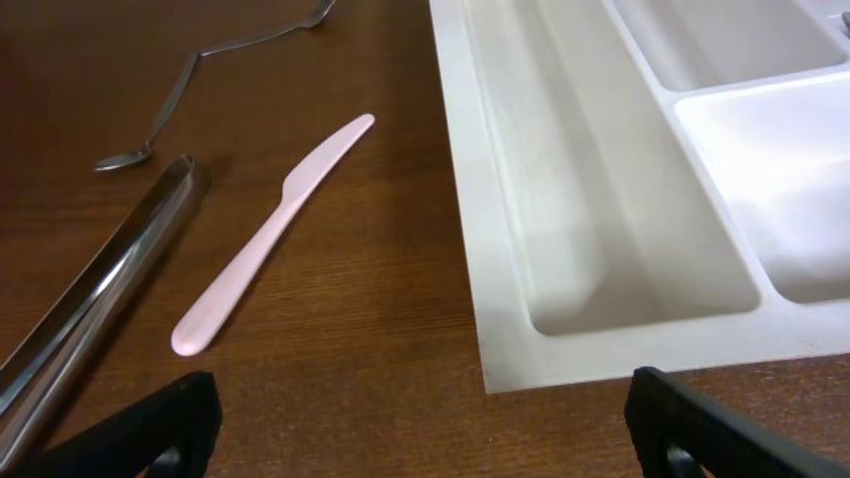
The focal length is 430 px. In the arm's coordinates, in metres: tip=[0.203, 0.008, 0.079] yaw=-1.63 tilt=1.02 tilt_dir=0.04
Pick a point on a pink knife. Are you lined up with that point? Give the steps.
Pink knife: at (205, 318)
Where the gripper would land if it went straight down: (460, 445)
Error right in the image ≈ -0.128 m
Error up in the image ≈ 0.060 m
Image right, in the arm's axes = (cos(yaw), sin(yaw)) = (cos(-1.63), sin(-1.63)) = (-0.059, -0.998)
Image up, in the arm's axes = (-sin(yaw), cos(yaw)) = (0.998, -0.059)
Move = error right × image right + error up × image up = -0.128 × (-0.059, -0.998) + 0.060 × (0.998, -0.059) = (0.067, 0.124) m
New position = tip + move = (0.203, 0.008) + (0.067, 0.124) = (0.270, 0.132) m
Length of the move = √(0.067² + 0.124²) = 0.141 m
Lined up (within 0.02 m)? 0.141 ≥ 0.02, so no
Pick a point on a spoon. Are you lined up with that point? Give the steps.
Spoon: at (116, 161)
Where the gripper would land if it went straight down: (460, 445)
Error right in the image ≈ -0.233 m
Error up in the image ≈ 0.181 m
Image right, in the arm's axes = (cos(yaw), sin(yaw)) = (cos(-1.63), sin(-1.63)) = (-0.059, -0.998)
Image up, in the arm's axes = (-sin(yaw), cos(yaw)) = (0.998, -0.059)
Move = error right × image right + error up × image up = -0.233 × (-0.059, -0.998) + 0.181 × (0.998, -0.059) = (0.194, 0.222) m
New position = tip + move = (0.203, 0.008) + (0.194, 0.222) = (0.397, 0.230) m
Length of the move = √(0.194² + 0.222²) = 0.295 m
Lined up (within 0.02 m)? 0.295 ≥ 0.02, so no
